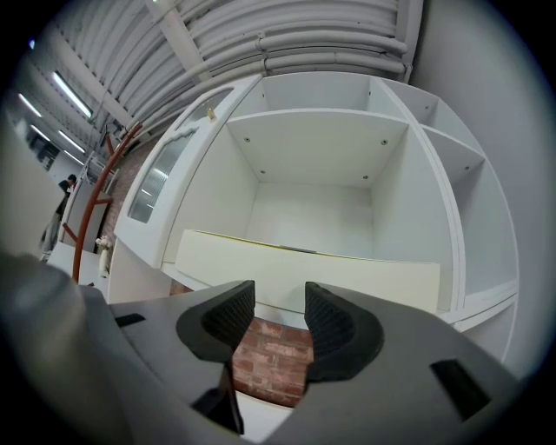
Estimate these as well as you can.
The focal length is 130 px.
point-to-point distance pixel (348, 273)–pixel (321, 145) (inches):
10.7
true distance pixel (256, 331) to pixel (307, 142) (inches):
22.4
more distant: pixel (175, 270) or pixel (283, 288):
pixel (175, 270)
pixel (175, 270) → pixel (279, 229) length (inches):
11.4
